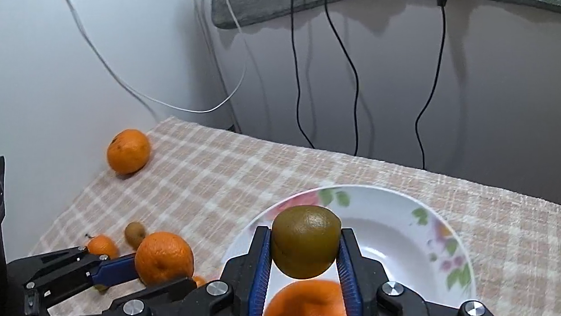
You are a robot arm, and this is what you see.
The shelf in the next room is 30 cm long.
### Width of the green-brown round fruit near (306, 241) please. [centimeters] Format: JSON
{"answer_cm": 2.8}

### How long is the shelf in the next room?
30 cm

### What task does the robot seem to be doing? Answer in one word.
Sorting

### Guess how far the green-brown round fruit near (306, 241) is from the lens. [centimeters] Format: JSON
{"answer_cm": 10.4}

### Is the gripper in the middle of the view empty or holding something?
Holding something

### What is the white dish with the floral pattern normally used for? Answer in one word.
Serving

